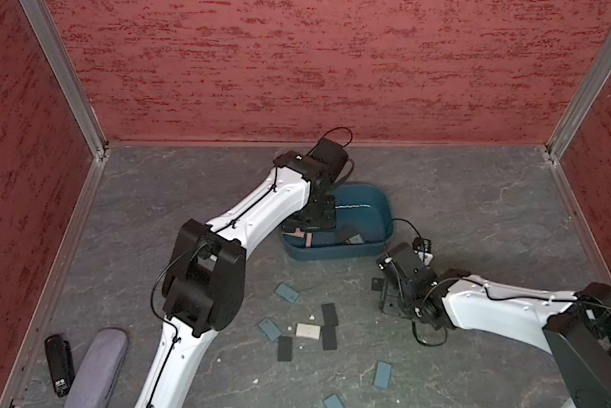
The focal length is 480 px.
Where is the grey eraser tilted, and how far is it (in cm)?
(405, 352), 89.6 cm
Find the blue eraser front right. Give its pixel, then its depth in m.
(383, 373), 0.867 m
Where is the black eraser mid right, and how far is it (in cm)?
(351, 234), 101.8 cm
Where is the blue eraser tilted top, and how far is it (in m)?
(288, 293), 0.962 m
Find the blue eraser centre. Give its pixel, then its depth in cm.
(268, 326), 91.7 cm
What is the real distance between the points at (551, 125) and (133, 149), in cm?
107.1
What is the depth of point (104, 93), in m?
1.146
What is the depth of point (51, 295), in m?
1.010
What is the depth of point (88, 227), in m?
1.081
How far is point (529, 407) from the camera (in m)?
0.836
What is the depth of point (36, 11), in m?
0.955
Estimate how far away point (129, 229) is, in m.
1.077
